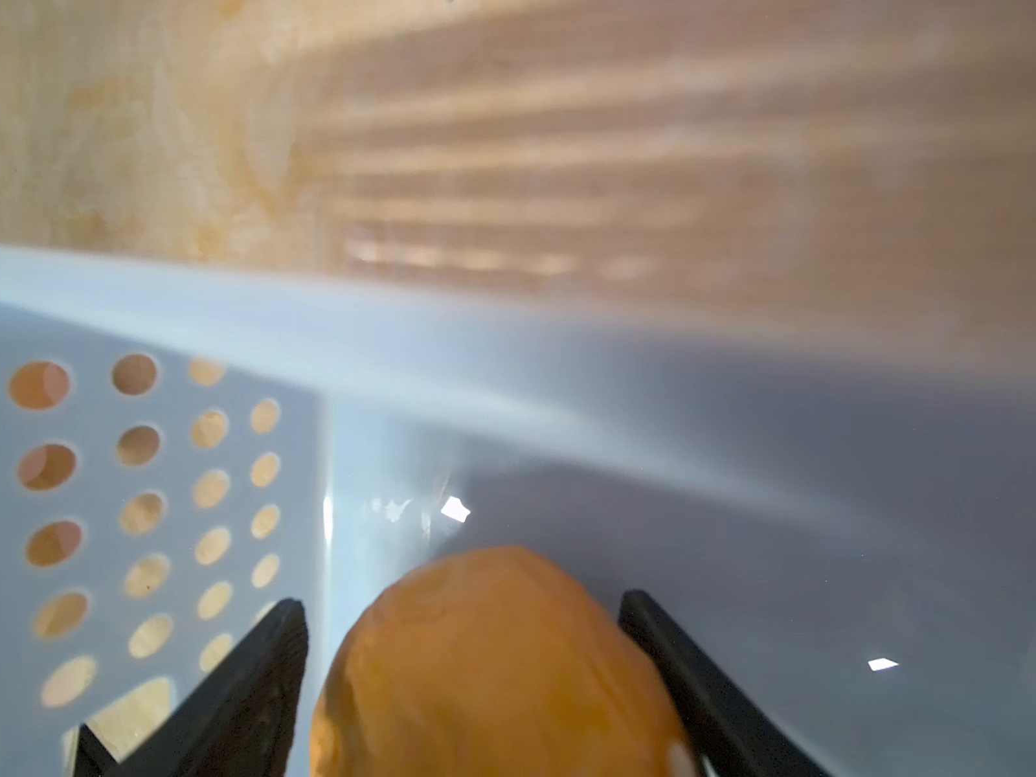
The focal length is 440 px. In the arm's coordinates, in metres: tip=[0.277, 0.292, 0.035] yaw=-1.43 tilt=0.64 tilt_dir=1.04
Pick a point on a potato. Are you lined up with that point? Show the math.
Potato: at (496, 672)
Spot straight below the gripper: (465, 622)
Offset right in the image: about 0.018 m
Offset up in the image: about 0.010 m (measured parallel to the ground, though from here the point appears below the landing spot)
Image right, in the arm's axes = (cos(yaw), sin(yaw)) = (cos(-1.43), sin(-1.43)) = (0.140, -0.990)
Image up, in the arm's axes = (-sin(yaw), cos(yaw)) = (0.990, 0.140)
Move = offset right * image right + offset up * image up = 0.018 * (0.140, -0.990) + 0.010 * (0.990, 0.140) = (0.012, -0.016) m
New position = tip + move = (0.277, 0.292) + (0.012, -0.016) = (0.289, 0.276) m
Length of the move = sqrt(0.012^2 + (-0.016)^2) = 0.02000 m
Lined up (within 0.02 m)? 0.02000 >= 0.02, so no
